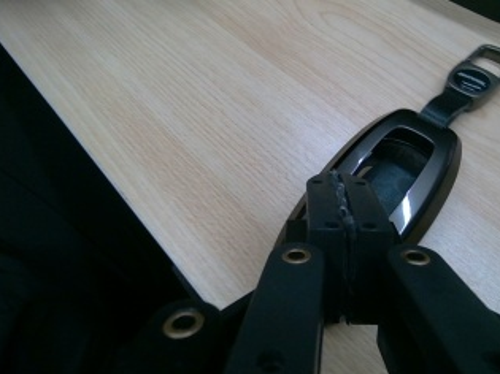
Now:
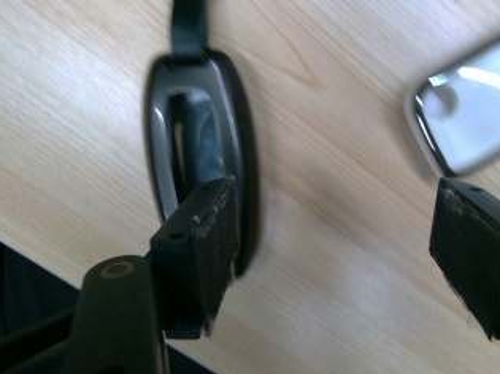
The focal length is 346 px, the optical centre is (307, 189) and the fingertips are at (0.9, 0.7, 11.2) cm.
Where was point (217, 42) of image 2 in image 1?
[458, 129]
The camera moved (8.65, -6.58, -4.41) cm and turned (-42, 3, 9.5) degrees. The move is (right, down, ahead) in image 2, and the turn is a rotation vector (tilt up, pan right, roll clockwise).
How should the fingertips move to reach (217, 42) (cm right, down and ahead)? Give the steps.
Same point in image 1: (458, 129)
Lens distortion: small
Corrected for the turn = (458, 129) rotated by (42, -3, -9.5) degrees = (475, -291)
Parallax in y = -291 - 42 = -333 px
Pixels from centre = -291 - 189 = -480 px
Depth = (focal length * move down - pixels from centre * move ahead) / parallax = (346 * (-6.58) - (-480) * (-4.41)) / (-333) = (-2276.68 - 2116.8) / (-333) = -4393.48 / (-333) = 13.2 cm
Right of the camera = (x - centre x) * depth / focal length = (217 - 307) * 13.2 / 346 = -3.4 cm
Down from the camera = (y - centre y) * depth / focal length = (42 - 189) * 13.2 / 346 = -5.6 cm
Offset = (right, down, depth) - fingertips = (-3.4, -5.6, 13.2) - (0.9, 0.7, 11.2) = (-4.3, -6.3, 2.0) cm
Between the fingers? no
